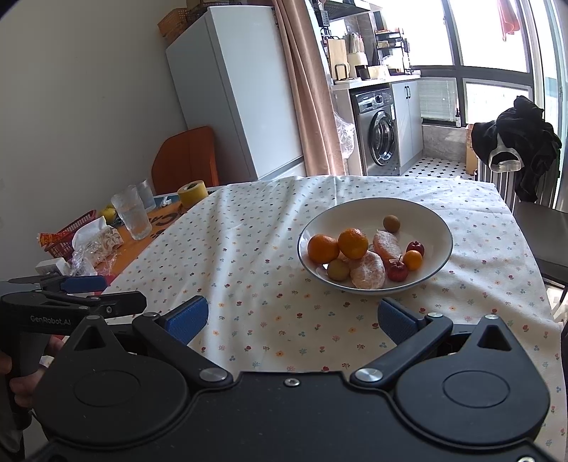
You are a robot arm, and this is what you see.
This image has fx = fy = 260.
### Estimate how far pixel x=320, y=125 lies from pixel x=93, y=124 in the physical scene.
About 1.229 metres apart.

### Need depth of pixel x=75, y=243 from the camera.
Roughly 0.503 metres.

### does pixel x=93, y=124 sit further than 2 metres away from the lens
no

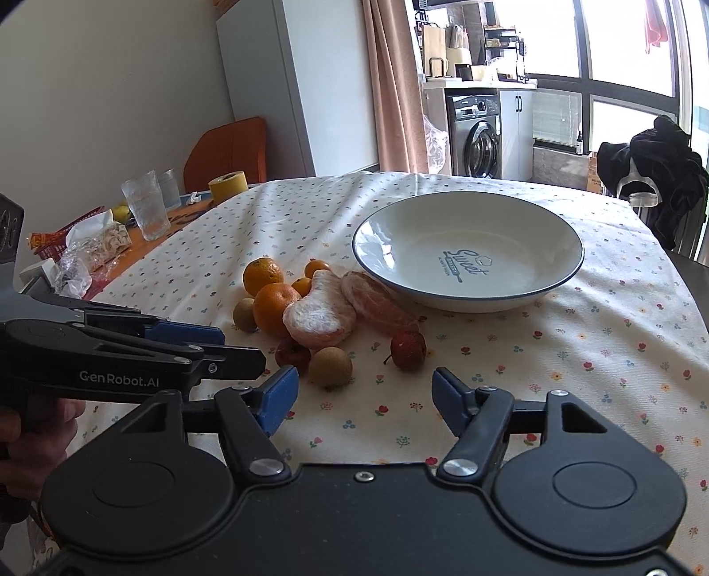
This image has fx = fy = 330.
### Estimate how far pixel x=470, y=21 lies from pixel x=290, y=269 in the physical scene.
About 3.001 metres apart.

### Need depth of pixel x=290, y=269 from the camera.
Roughly 0.344 metres.

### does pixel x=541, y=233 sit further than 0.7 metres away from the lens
no

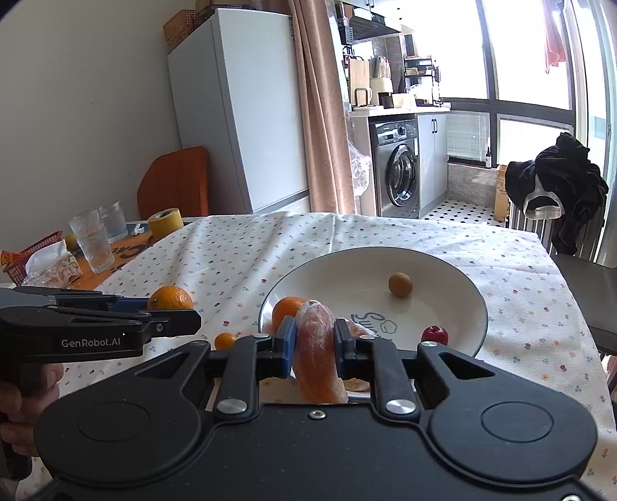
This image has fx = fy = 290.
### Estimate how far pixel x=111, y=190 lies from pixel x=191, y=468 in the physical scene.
About 1.485 metres apart.

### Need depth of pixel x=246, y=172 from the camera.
Roughly 1.063 metres.

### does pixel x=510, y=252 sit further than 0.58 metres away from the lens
no

